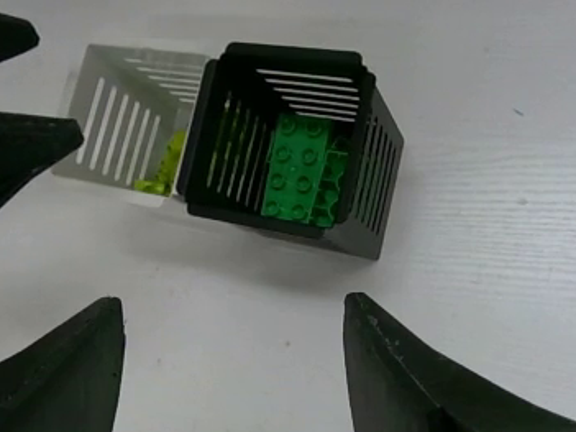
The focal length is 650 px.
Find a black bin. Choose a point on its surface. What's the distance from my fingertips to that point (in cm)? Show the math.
Where the fingertips would meet: at (233, 308), depth: about 14.9 cm
Black bin: at (255, 84), depth: about 33.9 cm
Ahead = object depth - fingertip depth = 33.9 - 14.9 = 19.0 cm
Right of the fingertips: about 0.5 cm
Down from the fingertips: about -9.2 cm
Straight-line distance = sqrt(ahead^2 + right^2 + down^2) = sqrt(19.0^2 + 0.5^2 + (-9.2)^2) = 21.1 cm
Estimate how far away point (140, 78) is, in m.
0.388
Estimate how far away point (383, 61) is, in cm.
39.6
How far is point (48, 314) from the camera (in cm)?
45.3
